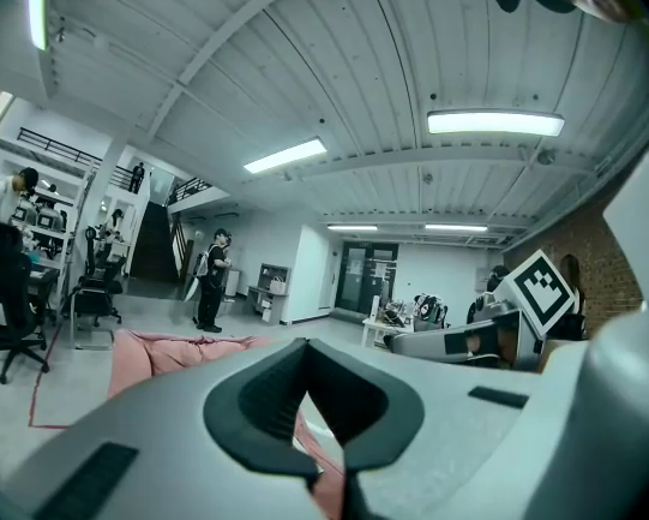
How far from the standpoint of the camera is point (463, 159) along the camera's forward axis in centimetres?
167.3

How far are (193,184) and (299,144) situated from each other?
480.5cm

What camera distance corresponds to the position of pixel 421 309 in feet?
7.957

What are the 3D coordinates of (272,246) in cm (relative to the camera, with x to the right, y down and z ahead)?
(-124.7, -31.9, 425.6)

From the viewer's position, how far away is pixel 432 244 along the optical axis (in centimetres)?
481.5

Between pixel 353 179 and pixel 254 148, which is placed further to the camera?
pixel 353 179

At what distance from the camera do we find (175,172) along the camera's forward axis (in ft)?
12.875

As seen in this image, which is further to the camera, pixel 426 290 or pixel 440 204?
pixel 426 290

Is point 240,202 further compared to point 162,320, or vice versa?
point 240,202

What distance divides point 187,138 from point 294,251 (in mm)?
2973

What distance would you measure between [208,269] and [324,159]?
246.1cm

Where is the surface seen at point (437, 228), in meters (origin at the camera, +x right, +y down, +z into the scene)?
(2.471, -0.659, 3.644)

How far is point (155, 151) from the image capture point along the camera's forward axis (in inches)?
72.15

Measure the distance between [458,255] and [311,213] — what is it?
4.213 metres

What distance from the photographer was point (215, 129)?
1829mm

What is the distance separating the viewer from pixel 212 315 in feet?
8.334

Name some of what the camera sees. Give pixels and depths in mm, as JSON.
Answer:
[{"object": "seat", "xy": [164, 354], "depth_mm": 452}]

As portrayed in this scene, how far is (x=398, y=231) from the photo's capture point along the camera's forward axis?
455.3 centimetres
